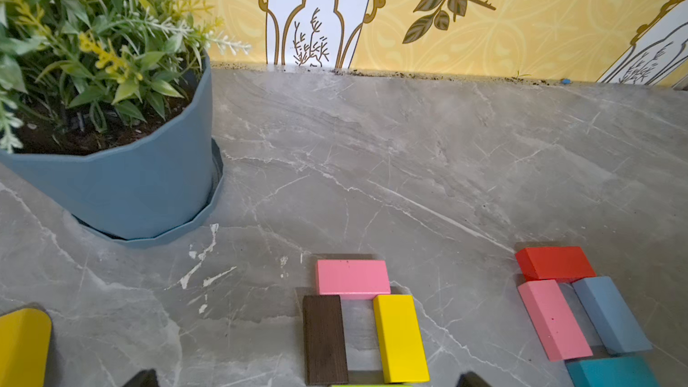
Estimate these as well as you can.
### Give your best guess for how wide the pink block located at <562, 339> is. [centimeters] Just the number.
3.5

### What does the red block located at <559, 263> measure lengthwise? [centimeters] Just the number.
6.5

### Would a 8 cm slot accommodate the red block located at <559, 263> widthwise?
Yes

### Camera distance of the red block located at <559, 263>? [centimeters] Just the number.
28.4

### What distance separates the pink block located at <562, 339> from the red block located at <559, 263>? [centimeters] Just the number.
6.8

